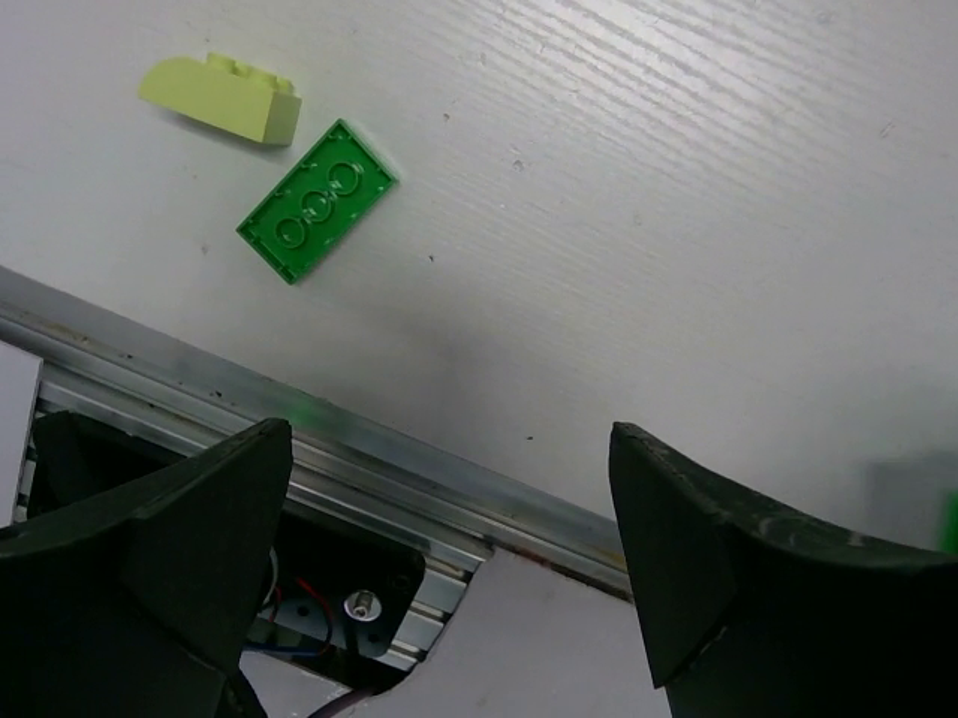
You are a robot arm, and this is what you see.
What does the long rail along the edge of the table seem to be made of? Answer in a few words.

Silvery metal, probably aluminium

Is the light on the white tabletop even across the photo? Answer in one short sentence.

No, it is brighter towards the top right and dimmer lower down.

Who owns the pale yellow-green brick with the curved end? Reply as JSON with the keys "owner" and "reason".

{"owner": null, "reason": "The photo doesn't show who owns the brick, so I can't tell."}

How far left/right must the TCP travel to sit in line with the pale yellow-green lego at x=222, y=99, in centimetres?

left: 8.3

